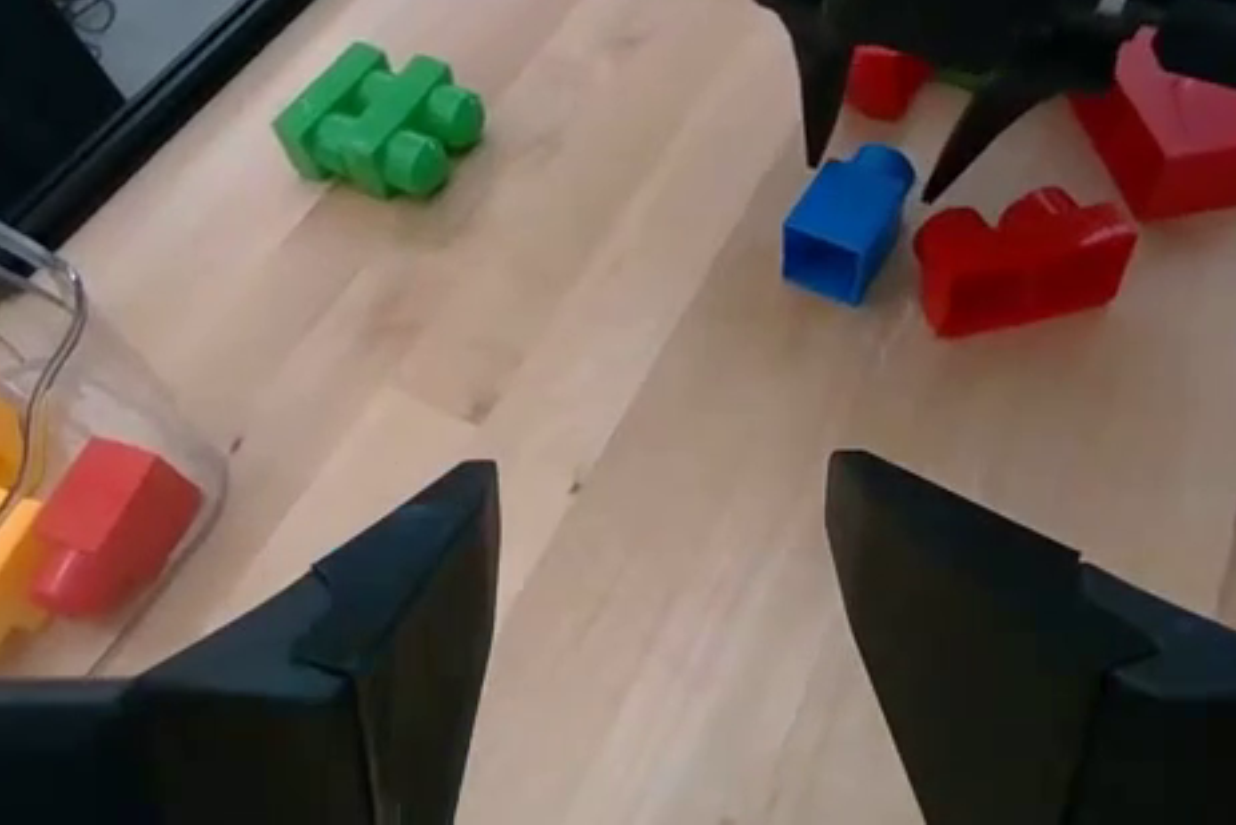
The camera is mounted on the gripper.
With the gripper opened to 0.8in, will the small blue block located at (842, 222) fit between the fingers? No.
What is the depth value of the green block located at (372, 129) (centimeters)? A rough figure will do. 39cm.
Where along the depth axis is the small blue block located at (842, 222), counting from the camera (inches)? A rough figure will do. 12in.
